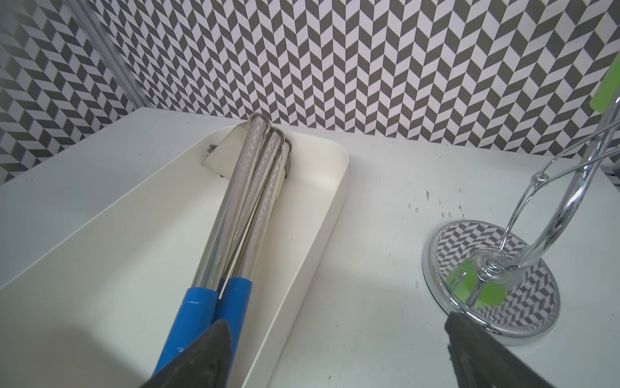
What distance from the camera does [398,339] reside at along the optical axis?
9.33 inches

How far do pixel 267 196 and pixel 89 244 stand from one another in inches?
8.92

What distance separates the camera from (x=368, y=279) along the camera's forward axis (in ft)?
0.923

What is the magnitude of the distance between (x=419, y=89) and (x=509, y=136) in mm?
197

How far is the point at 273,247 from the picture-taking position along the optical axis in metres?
0.312

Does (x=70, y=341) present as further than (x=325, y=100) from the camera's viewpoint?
No

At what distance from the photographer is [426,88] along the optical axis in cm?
42.5

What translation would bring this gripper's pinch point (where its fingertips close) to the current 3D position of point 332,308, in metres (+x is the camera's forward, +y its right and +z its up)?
(0.163, 0.012, -0.069)

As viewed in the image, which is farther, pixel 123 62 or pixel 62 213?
pixel 123 62

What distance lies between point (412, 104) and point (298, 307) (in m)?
0.420

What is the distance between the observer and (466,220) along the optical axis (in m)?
0.344

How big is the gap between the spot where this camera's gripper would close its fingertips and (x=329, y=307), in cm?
17.8

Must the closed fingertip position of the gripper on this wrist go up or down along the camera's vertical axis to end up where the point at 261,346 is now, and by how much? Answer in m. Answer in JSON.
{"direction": "down", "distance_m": 0.060}

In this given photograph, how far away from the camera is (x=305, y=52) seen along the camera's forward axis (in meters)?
0.441

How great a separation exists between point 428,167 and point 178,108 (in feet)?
2.229

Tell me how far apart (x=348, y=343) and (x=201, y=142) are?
1.164 ft

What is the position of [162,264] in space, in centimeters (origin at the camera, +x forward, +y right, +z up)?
(29.2, -21.0, -8.1)

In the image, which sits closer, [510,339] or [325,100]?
[510,339]

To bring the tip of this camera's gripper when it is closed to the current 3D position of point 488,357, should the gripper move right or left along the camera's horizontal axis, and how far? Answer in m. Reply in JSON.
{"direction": "right", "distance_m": 0.048}

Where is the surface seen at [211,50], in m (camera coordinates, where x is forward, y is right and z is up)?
(0.492, -0.242, 0.314)

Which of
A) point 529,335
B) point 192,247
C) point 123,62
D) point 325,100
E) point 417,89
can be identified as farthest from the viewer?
point 123,62

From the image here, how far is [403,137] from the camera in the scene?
493 mm

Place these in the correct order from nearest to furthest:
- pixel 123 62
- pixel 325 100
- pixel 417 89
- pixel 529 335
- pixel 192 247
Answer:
pixel 529 335 < pixel 192 247 < pixel 417 89 < pixel 325 100 < pixel 123 62

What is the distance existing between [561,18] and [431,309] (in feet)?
1.407

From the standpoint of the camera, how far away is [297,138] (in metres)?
0.360

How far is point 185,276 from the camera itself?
0.282 m

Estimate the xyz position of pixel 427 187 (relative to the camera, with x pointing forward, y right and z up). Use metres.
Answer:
(0.394, 0.199, 0.020)
